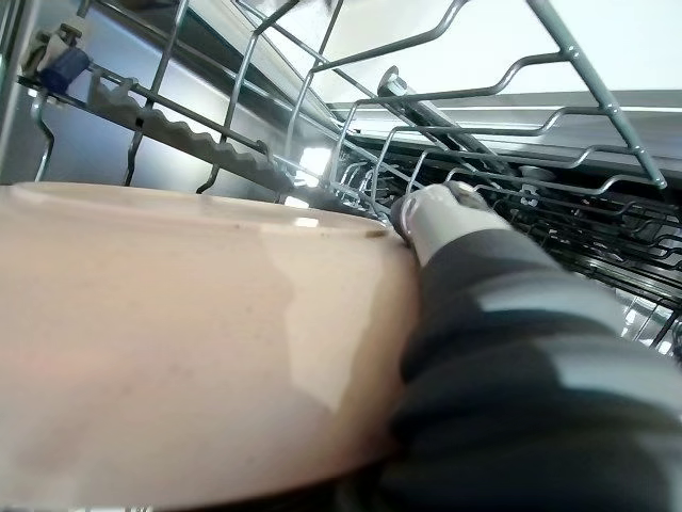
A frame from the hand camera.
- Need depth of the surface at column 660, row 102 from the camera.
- Looks like 196 mm.
